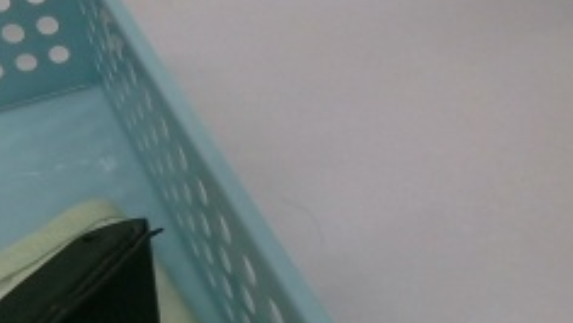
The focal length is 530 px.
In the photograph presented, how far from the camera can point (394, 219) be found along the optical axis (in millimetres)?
234

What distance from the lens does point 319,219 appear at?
23.4cm

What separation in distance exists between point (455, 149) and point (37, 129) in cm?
20.4

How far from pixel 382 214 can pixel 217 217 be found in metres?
0.10

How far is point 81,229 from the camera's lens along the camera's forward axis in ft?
0.73

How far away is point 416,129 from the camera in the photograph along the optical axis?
272 mm

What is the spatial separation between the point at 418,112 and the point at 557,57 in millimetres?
109

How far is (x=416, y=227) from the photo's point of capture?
0.759 feet

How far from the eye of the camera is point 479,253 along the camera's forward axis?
222 millimetres

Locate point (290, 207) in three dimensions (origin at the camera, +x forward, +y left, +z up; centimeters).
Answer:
(23.8, -0.2, -2.1)

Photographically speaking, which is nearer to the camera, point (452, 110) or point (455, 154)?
point (455, 154)

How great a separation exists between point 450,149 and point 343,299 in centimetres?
10.3

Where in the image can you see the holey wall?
[217,270]

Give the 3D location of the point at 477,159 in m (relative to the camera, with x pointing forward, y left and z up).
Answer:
(0.260, -0.096, 0.001)

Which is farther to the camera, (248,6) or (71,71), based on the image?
(248,6)

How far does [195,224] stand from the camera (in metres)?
0.18

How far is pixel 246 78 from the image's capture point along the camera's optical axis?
29.7 centimetres

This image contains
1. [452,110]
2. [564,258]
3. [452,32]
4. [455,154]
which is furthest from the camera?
[452,32]
